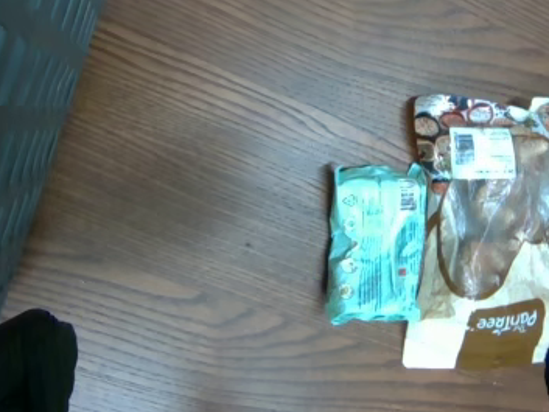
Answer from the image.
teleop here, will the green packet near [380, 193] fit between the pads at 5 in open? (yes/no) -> yes
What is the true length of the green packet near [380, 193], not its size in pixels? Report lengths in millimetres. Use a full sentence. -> Measured end to end, the green packet near [380, 193] is approximately 115 mm.
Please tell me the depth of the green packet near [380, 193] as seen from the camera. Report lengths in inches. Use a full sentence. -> The depth of the green packet near [380, 193] is 15.0 in.
